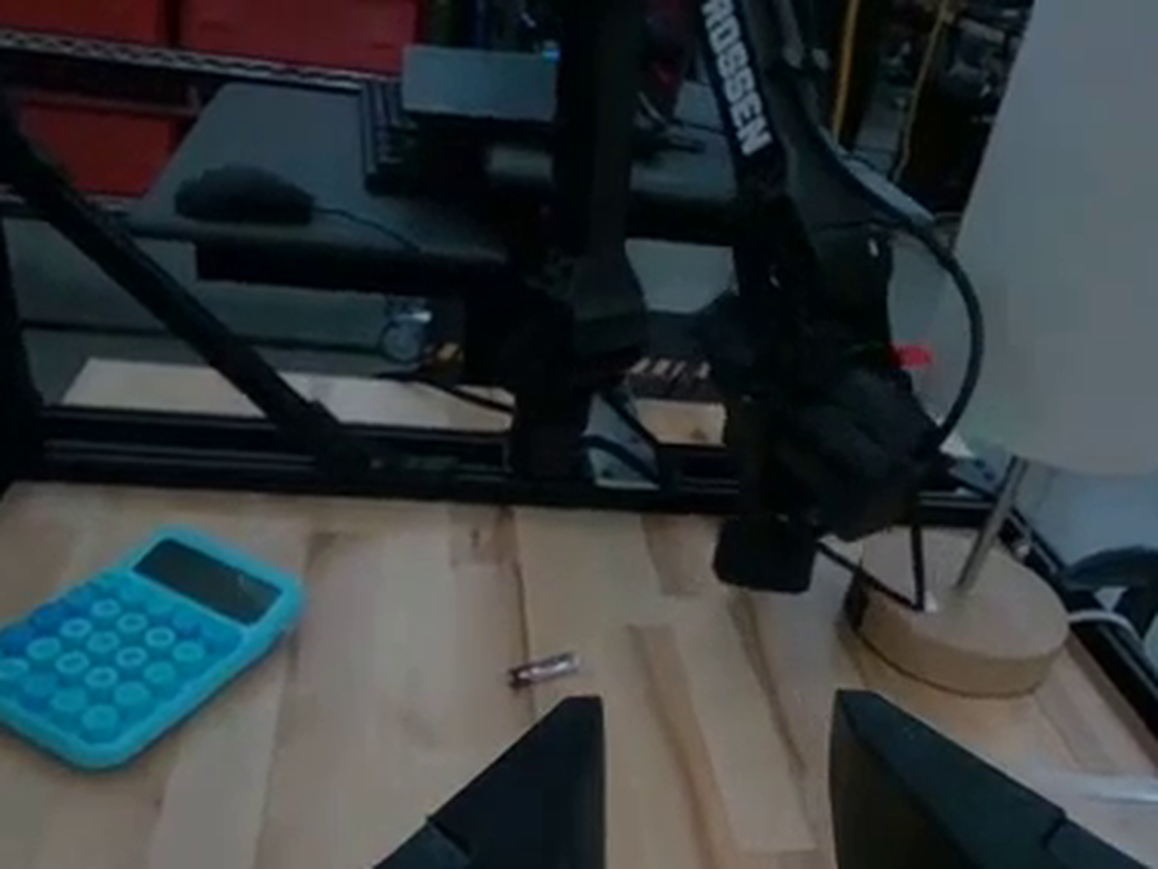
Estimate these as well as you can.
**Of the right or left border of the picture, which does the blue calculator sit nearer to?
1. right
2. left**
2. left

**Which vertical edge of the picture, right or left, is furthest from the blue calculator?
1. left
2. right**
2. right

